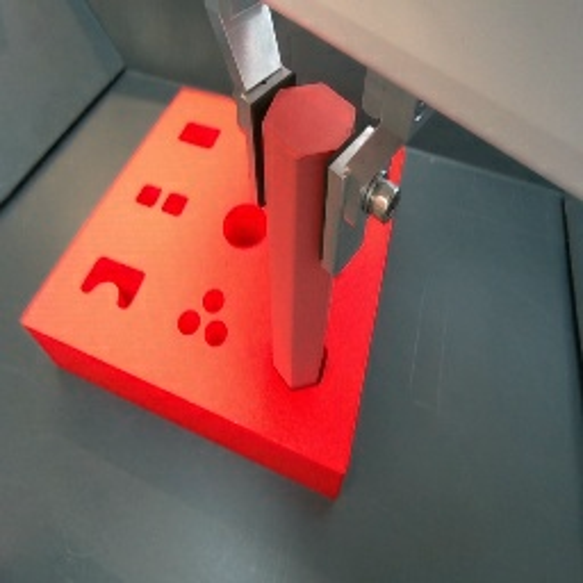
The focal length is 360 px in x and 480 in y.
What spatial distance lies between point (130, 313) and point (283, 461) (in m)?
0.127

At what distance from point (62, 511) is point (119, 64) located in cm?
41.7

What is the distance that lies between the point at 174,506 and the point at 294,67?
13.46 inches

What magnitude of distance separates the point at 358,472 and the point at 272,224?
161mm

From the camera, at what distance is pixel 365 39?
7.7 cm

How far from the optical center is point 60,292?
252 millimetres

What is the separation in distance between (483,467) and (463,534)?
0.127 feet

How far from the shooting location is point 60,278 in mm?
257

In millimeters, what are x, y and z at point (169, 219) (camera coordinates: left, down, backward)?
(92, -43, -282)

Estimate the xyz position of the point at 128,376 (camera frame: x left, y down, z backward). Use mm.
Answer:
(101, 42, -229)

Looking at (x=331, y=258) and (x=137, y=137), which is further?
(x=137, y=137)

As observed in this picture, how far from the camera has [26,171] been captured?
377 millimetres

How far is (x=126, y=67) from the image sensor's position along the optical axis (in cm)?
47.7

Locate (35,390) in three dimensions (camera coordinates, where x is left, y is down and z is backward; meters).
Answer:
(0.192, 0.057, -0.271)

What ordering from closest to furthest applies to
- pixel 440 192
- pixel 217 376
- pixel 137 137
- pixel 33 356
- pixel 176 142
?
pixel 217 376 → pixel 33 356 → pixel 176 142 → pixel 440 192 → pixel 137 137

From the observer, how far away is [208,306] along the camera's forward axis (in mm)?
256

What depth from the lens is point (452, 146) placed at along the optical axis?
37.9 cm

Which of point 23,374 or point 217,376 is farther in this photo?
point 23,374

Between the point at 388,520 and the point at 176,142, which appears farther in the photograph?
the point at 176,142

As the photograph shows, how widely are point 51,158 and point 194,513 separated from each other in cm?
34.1

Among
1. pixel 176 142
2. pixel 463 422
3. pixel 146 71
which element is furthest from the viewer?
pixel 146 71

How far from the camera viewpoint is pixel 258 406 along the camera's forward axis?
0.700 feet

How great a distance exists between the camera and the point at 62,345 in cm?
23.7
